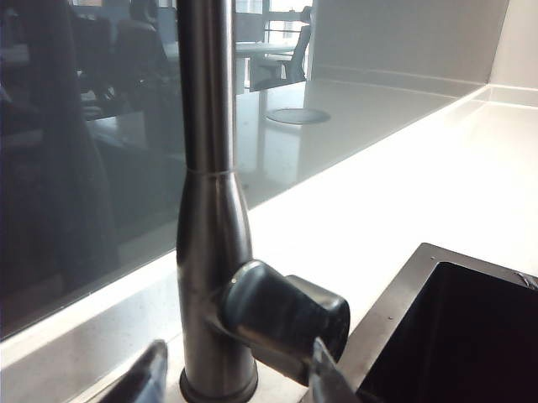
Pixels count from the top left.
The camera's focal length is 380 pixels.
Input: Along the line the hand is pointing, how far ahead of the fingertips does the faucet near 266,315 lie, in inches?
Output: 2.0 inches.
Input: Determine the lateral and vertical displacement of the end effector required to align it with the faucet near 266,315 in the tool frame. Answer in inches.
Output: 0.2 inches to the right, 1.5 inches down.
